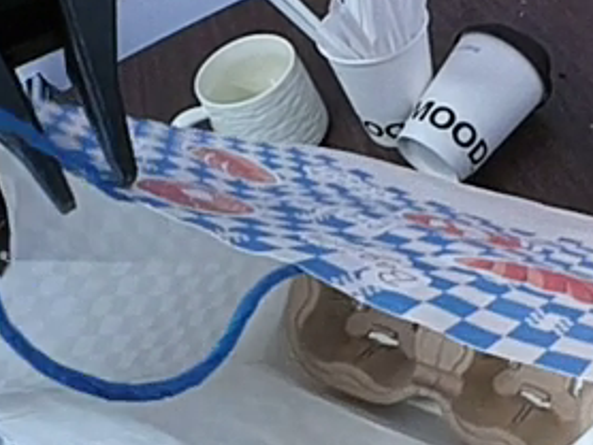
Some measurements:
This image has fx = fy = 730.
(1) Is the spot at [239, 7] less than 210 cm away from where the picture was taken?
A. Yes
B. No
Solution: A
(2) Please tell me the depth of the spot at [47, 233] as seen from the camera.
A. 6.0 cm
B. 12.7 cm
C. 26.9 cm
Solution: C
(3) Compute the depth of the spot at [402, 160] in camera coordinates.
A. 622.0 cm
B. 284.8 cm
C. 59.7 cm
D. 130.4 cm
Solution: C
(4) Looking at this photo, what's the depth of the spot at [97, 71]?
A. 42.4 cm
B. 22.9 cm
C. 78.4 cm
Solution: B
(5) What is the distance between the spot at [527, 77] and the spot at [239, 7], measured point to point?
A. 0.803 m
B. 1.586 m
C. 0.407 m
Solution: C
